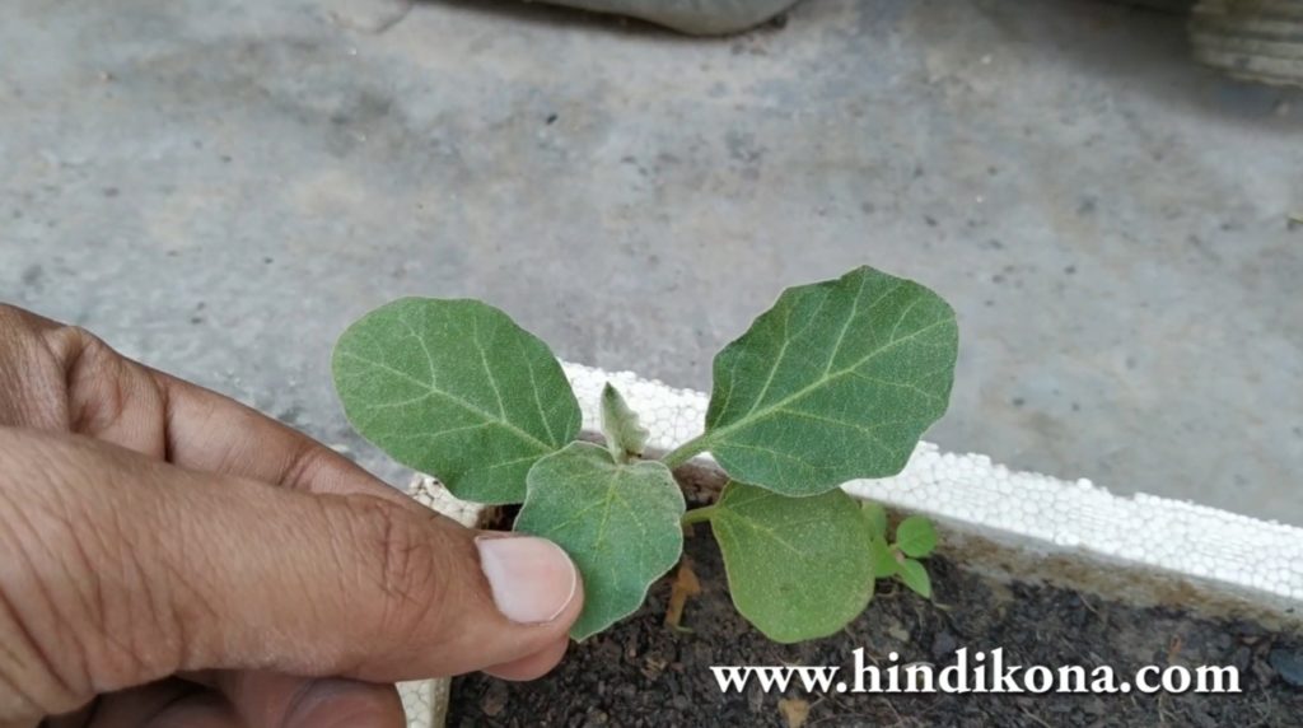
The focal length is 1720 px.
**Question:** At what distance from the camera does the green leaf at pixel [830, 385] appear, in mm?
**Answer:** Around 244 mm.

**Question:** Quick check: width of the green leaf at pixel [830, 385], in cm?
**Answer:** Around 2.9 cm.

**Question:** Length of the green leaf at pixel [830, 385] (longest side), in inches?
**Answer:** Around 1.8 in.

